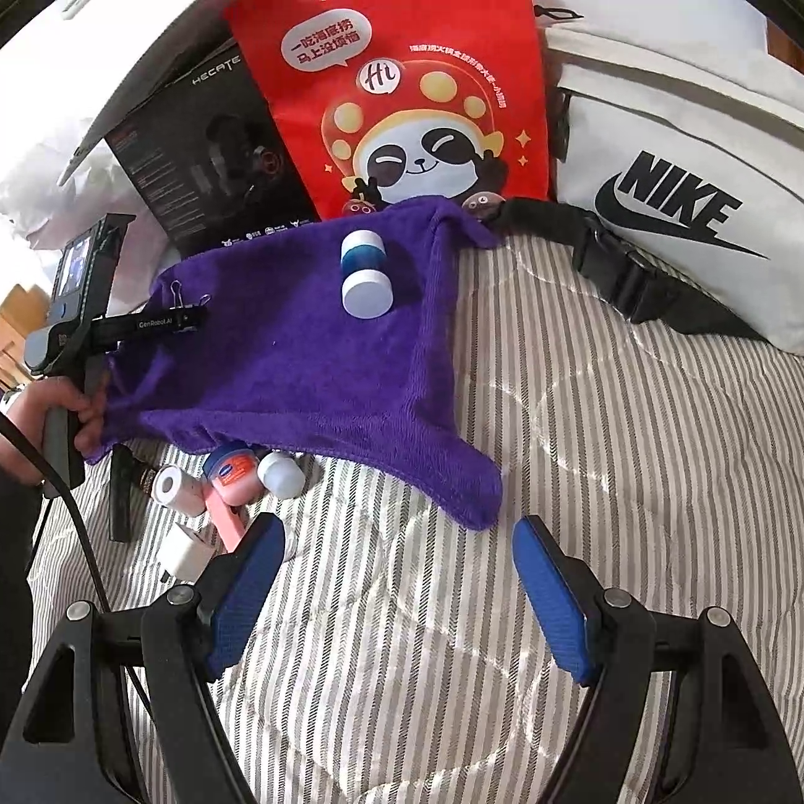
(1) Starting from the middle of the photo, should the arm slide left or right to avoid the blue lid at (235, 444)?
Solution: right
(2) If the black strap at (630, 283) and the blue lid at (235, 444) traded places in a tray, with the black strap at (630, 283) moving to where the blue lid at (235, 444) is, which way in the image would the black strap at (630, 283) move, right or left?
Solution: left
